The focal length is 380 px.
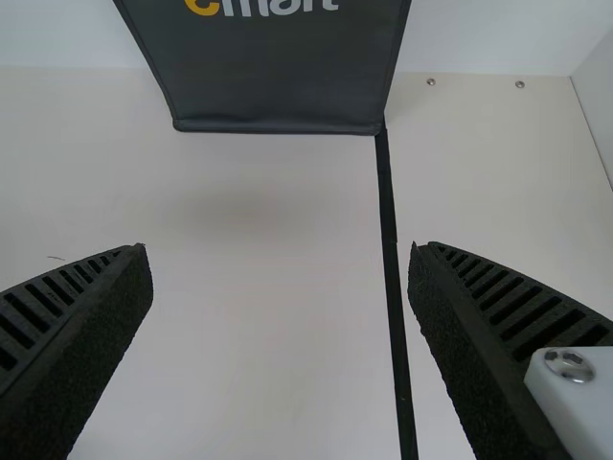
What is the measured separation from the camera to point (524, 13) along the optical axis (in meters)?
0.504

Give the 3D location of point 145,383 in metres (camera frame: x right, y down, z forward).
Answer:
(-0.174, 0.165, 0.399)

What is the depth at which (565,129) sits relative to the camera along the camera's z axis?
548mm

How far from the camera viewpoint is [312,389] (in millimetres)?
399

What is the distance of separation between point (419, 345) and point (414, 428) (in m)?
0.085

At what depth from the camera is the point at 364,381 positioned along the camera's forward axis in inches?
15.88

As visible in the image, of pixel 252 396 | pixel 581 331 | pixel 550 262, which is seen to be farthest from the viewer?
pixel 550 262

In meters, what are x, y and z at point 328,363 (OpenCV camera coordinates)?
(0.023, 0.146, 0.410)

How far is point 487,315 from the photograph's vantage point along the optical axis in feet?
0.267

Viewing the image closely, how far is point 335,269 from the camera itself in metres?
0.455

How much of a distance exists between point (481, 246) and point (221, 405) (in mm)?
357

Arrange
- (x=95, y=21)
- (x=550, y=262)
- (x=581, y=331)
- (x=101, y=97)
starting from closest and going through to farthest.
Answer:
(x=581, y=331), (x=550, y=262), (x=95, y=21), (x=101, y=97)

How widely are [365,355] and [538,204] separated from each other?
30.9cm

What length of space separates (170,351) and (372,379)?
0.223 meters

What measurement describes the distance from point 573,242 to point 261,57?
448mm

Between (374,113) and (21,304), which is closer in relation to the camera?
(21,304)

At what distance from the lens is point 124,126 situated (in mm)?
543

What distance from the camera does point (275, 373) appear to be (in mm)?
406

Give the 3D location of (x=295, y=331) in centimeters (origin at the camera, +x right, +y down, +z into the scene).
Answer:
(-1.3, 11.4, 42.5)

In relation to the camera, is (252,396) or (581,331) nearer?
(581,331)

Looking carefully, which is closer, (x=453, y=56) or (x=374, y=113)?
(x=374, y=113)

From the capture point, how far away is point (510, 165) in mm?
522

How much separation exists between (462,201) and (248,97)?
0.312 m
